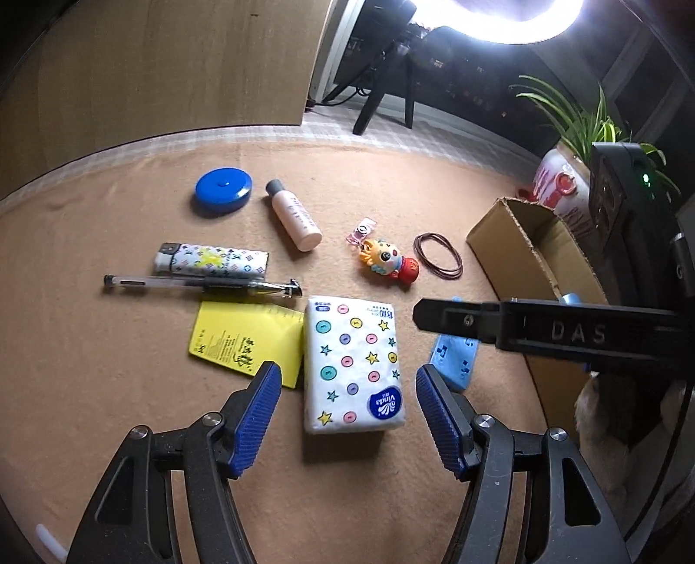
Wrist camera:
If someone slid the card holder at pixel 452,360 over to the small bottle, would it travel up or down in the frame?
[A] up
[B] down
[A] up
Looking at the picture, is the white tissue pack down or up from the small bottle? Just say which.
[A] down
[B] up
[A] down
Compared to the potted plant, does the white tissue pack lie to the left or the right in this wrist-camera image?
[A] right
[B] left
[B] left
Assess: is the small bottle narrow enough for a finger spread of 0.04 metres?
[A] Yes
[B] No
[A] Yes
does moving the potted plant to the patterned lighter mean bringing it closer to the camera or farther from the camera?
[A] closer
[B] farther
[A] closer
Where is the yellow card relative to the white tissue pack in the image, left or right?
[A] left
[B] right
[A] left
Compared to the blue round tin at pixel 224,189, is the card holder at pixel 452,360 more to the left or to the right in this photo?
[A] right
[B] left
[A] right
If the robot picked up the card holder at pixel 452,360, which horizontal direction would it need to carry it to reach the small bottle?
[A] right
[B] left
[B] left
